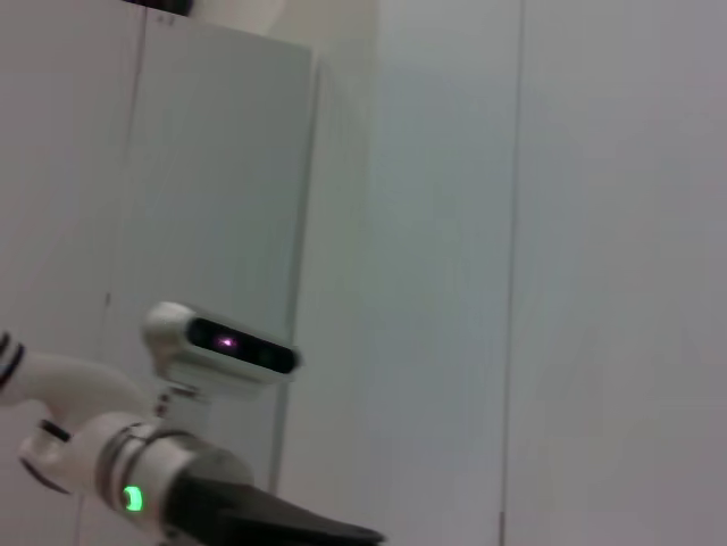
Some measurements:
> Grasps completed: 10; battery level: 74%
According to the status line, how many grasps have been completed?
10 grasps
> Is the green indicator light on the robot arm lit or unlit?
It is lit.
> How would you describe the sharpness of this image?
The image is somewhat blurry and lacks fine detail.
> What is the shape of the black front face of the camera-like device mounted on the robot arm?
It is an elongated bar with rounded ends.
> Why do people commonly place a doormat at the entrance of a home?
A doormat allows people to wipe dirt and moisture from their shoes before entering.
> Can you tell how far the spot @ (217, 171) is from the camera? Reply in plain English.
1.50 m from the camera.
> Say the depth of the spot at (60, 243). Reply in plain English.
The camera is 1.42 m from the spot at (60, 243).
